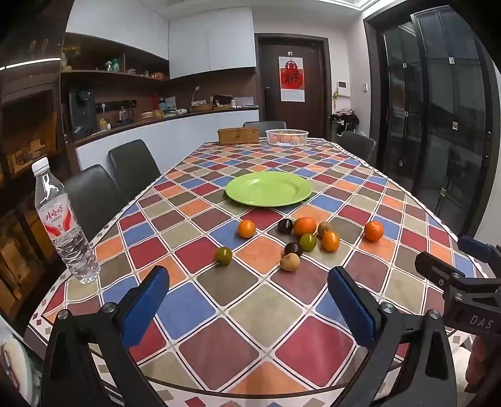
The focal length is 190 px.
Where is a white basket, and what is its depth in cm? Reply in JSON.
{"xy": [286, 137], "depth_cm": 98.7}
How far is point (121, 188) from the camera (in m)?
0.928
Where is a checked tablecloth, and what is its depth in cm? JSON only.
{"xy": [238, 301], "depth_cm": 22.4}
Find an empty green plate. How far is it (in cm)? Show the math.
Position in the image: (268, 188)
Endpoints: (224, 189), (311, 189)
Size in pixels = 311 − 224 = 87 px
Physical size ≈ 21.6 cm
Depth = focal length × physical size / size in pixels = 190 × 21.6 / 87 = 47.2 cm
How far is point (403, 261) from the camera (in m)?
0.240
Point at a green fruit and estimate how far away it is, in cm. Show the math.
Position in the image: (223, 256)
Endpoints: (220, 265), (226, 247)
Size in pixels = √((226 − 220)² + (265 − 247)²) = 19 px
Physical size ≈ 2.8 cm
Depth = focal length × physical size / size in pixels = 190 × 2.8 / 19 = 28.0 cm
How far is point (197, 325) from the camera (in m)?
0.193
